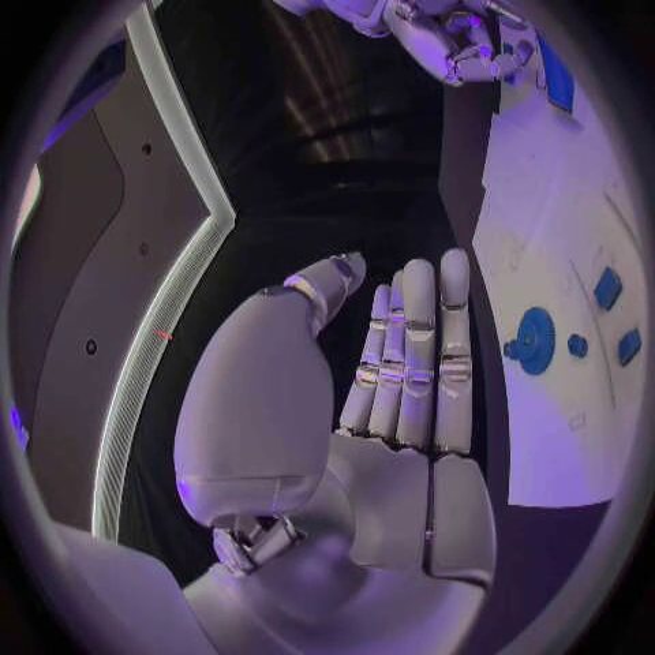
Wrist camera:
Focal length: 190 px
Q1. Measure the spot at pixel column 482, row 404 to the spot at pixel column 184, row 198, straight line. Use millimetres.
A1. about 1722 millimetres

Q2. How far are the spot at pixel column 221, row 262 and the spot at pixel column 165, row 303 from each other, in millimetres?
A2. about 462 millimetres

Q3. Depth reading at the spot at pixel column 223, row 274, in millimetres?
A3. about 1056 millimetres

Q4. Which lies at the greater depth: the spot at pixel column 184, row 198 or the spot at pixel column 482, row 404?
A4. the spot at pixel column 184, row 198

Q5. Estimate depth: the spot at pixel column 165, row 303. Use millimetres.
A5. about 970 millimetres

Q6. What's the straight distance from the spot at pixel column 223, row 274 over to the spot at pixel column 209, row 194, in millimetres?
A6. about 573 millimetres

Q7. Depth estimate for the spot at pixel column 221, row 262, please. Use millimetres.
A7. about 1125 millimetres

